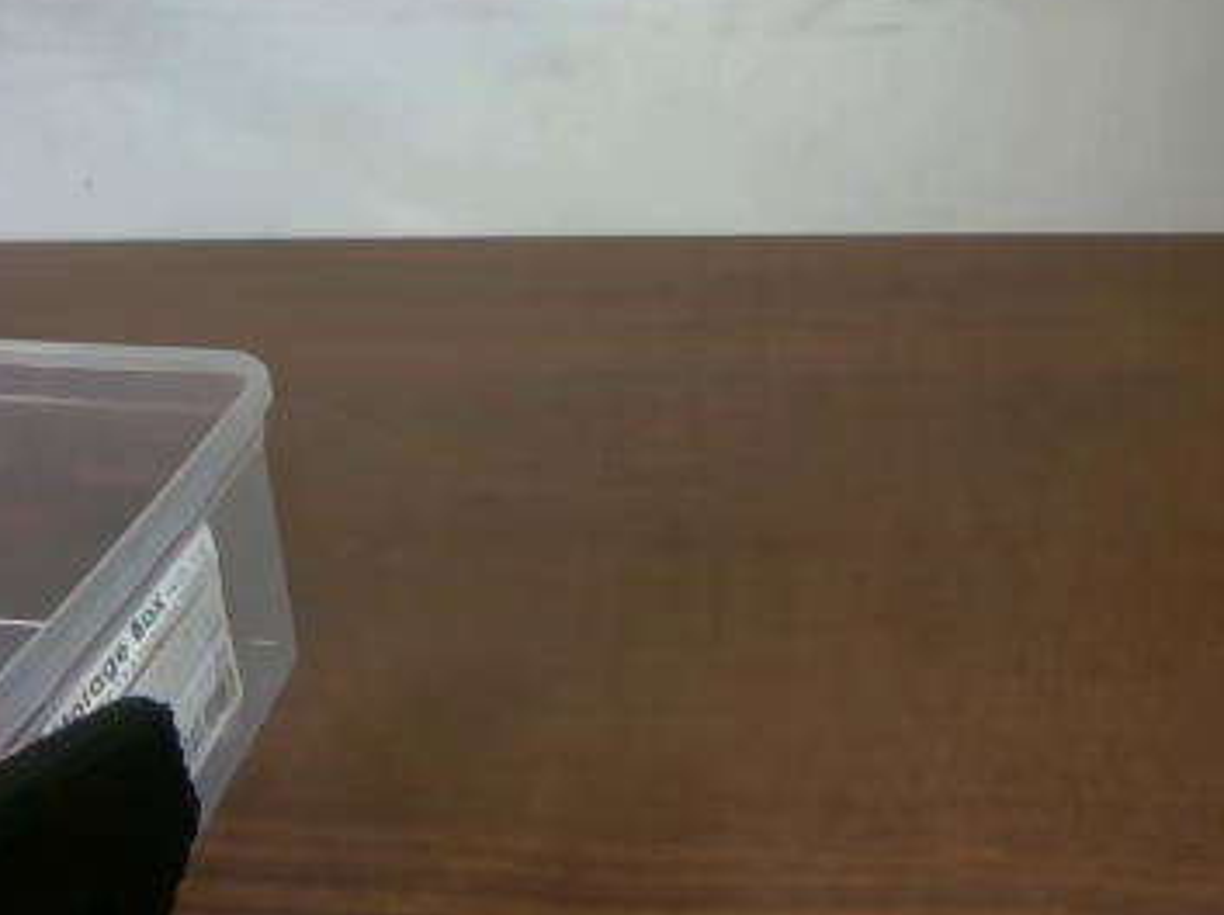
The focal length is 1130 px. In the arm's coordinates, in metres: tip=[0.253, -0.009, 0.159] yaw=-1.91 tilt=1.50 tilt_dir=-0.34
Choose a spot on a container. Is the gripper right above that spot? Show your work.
Container: pixel (8, 476)
Going straight down, the gripper lands: below the image
Error right in the image ~ -0.214 m
Error up in the image ~ 0.202 m
Image right, in the arm's axes = (cos(yaw), sin(yaw)) = (cos(-1.91), sin(-1.91)) = (-0.333, -0.943)
Image up, in the arm's axes = (-sin(yaw), cos(yaw)) = (0.943, -0.333)
Move = error right * image right + error up * image up = -0.214 * (-0.333, -0.943) + 0.202 * (0.943, -0.333) = (0.262, 0.135) m
New position = tip + move = (0.253, -0.009) + (0.262, 0.135) = (0.515, 0.126) m
Distance to move = sqrt(0.262**2 + 0.135**2) = 0.295 m
Lined up (within 0.02 m)? 0.295 >= 0.02, so no
